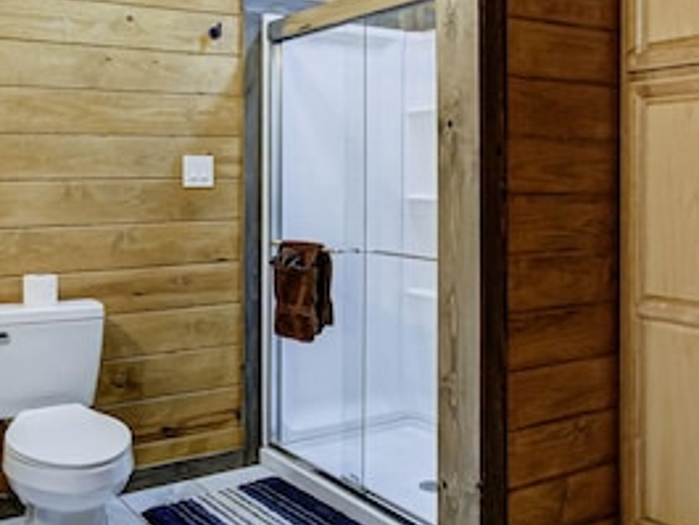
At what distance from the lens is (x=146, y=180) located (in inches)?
118

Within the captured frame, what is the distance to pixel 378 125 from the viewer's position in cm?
316

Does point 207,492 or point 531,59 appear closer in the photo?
point 531,59

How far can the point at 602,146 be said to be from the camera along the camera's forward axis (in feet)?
8.06

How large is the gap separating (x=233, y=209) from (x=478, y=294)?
130 centimetres

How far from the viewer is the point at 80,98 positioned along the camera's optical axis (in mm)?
2816

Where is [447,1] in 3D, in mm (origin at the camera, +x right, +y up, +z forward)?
(257, 707, 2238)

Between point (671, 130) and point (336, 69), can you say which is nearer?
point (671, 130)

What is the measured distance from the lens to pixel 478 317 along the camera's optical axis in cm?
222

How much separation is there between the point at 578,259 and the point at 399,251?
900mm

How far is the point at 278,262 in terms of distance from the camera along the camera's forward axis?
125 inches

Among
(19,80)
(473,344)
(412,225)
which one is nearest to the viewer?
(473,344)

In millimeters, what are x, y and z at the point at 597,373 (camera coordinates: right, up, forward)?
(706, -314, 2510)

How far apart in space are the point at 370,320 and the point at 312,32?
1.13m

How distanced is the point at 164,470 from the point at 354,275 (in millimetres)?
1034

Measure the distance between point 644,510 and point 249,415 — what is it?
4.88 ft

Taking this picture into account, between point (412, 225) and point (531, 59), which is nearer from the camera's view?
point (531, 59)

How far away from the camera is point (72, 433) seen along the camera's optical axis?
2404mm

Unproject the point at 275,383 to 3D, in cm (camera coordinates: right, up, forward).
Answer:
(-31, -48, 336)

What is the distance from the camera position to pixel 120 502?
2979 millimetres

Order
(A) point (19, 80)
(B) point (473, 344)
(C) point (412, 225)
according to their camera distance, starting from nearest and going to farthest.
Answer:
(B) point (473, 344) < (A) point (19, 80) < (C) point (412, 225)

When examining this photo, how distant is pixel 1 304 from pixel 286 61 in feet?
4.60

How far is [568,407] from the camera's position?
2.44 metres
